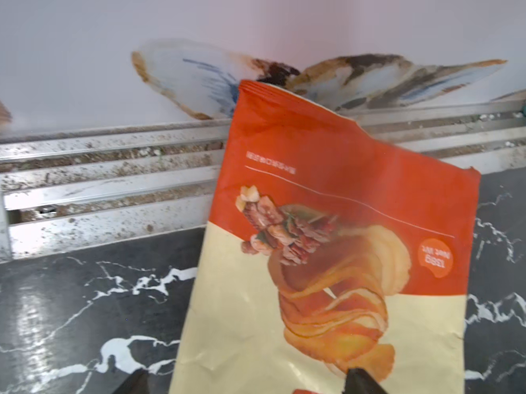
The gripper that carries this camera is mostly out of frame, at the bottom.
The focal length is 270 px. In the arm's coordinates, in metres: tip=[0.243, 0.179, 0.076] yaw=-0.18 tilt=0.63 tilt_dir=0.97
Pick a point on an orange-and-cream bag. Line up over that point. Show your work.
Orange-and-cream bag: at (324, 296)
Going straight down, the gripper lands at: (223, 340)
Error right in the picture ≈ 0.064 m
Error up in the picture ≈ 0.020 m
Picture right, in the arm's axes = (cos(yaw), sin(yaw)) = (cos(-0.18), sin(-0.18)) = (0.984, -0.179)
Picture up, in the arm's axes = (-sin(yaw), cos(yaw)) = (0.179, 0.984)
Move = error right × picture right + error up × picture up = 0.064 × (0.984, -0.179) + 0.020 × (0.179, 0.984) = (0.067, 0.008) m
Goal = tip + move = (0.243, 0.179) + (0.067, 0.008) = (0.310, 0.187) m
Distance to move = √(0.067² + 0.008²) = 0.067 m
Lined up already (within 0.02 m)? 0.067 ≥ 0.02, so no
